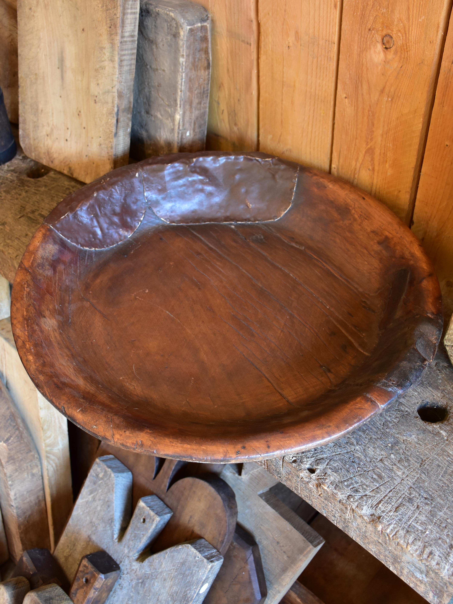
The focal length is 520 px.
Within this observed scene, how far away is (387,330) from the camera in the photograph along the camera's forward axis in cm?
70

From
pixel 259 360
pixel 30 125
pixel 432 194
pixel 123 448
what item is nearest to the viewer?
pixel 123 448

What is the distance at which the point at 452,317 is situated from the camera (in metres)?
0.73

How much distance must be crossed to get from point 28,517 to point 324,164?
3.53 feet

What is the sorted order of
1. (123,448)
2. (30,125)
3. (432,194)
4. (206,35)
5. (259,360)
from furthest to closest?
(30,125)
(206,35)
(432,194)
(259,360)
(123,448)

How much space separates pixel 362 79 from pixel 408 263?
1.02ft

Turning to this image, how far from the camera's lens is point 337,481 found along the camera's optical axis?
0.64m

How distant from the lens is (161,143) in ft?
3.65

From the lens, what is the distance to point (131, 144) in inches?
47.4

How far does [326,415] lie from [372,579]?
69 cm

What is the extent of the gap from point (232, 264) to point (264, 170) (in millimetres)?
193

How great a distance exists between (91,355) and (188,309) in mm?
160

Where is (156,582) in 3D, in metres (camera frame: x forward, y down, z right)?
(0.95, 0.51, -0.13)

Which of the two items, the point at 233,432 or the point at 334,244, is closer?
the point at 233,432

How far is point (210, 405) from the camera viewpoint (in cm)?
63

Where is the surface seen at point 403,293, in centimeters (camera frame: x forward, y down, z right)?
(72, -1, 24)

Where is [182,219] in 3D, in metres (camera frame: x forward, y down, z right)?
(0.94, -0.15, -0.08)

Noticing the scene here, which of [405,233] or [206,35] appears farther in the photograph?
[206,35]

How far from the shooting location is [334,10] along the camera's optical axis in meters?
0.81

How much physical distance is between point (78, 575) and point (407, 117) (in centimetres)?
101

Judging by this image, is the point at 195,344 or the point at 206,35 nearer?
the point at 195,344

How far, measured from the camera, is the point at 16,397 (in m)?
1.23

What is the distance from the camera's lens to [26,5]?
3.77 feet
